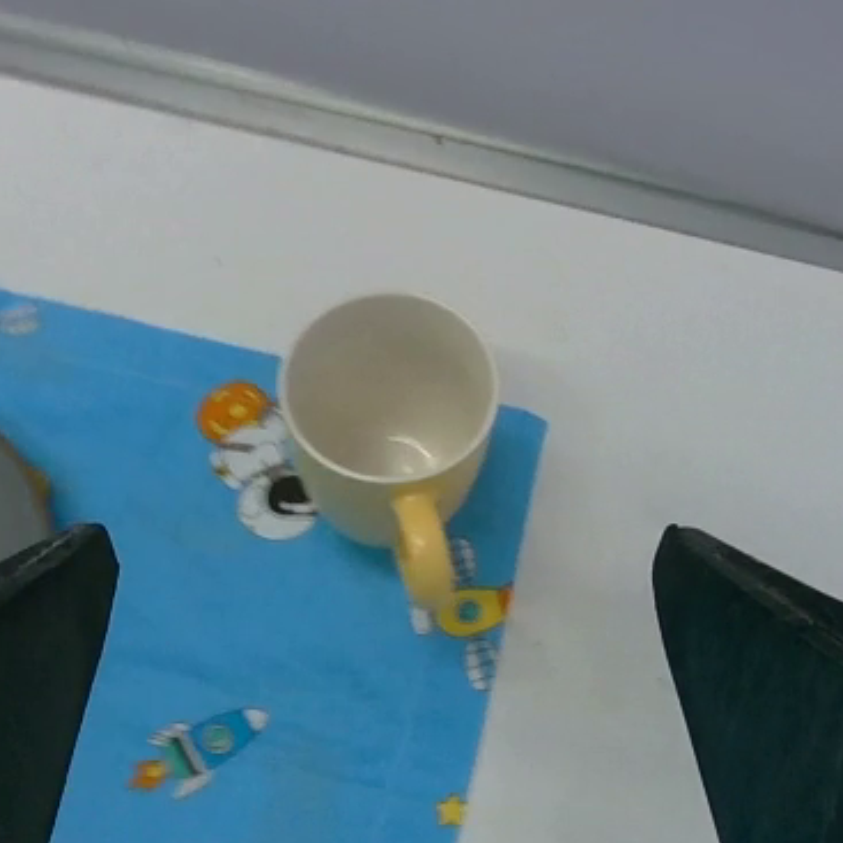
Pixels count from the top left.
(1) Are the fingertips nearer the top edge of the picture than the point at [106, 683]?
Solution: yes
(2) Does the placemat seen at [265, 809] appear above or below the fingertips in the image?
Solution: below
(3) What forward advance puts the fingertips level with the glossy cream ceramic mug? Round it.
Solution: about 7 inches
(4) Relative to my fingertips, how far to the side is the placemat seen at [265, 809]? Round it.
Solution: 2 inches to the left
